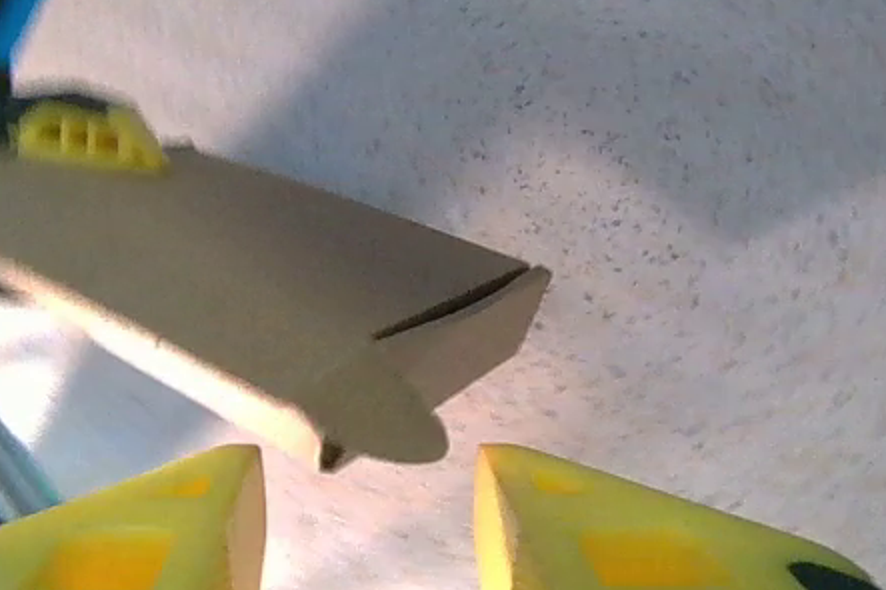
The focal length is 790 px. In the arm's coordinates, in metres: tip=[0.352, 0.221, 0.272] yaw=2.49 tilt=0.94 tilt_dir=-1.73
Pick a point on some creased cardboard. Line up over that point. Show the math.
Creased cardboard: at (321, 317)
Going straight down, the gripper lands at: (730, 467)
Gap right in the image ~ -0.073 m
Gap up in the image ~ 0.041 m
Image right, in the arm's axes = (cos(yaw), sin(yaw)) = (cos(2.49), sin(2.49)) = (-0.795, 0.606)
Image up, in the arm's axes = (-sin(yaw), cos(yaw)) = (-0.606, -0.795)
Move = gap right * image right + gap up * image up = -0.073 * (-0.795, 0.606) + 0.041 * (-0.606, -0.795) = (0.033, -0.077) m
Goal = tip + move = (0.352, 0.221) + (0.033, -0.077) = (0.385, 0.144) m
Length of the move = sqrt(0.033**2 + (-0.077)**2) = 0.084 m
Lined up already (within 0.02 m)? 0.084 >= 0.02, so no
